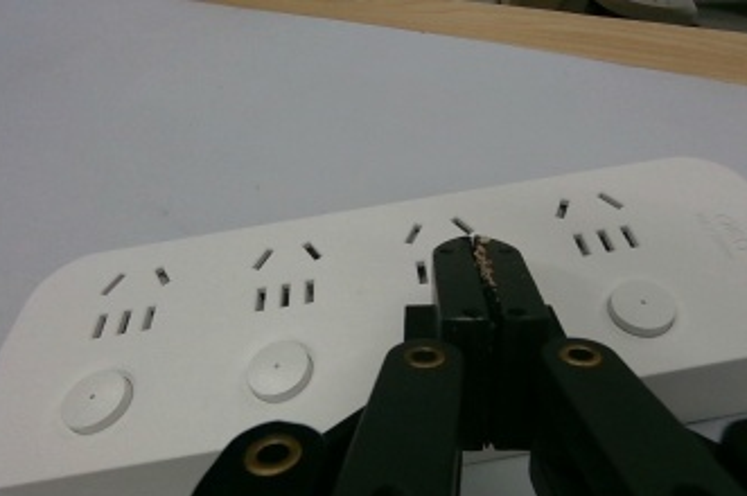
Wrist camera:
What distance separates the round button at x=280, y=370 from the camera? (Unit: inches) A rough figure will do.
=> 4 inches
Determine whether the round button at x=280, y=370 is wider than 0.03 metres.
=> no
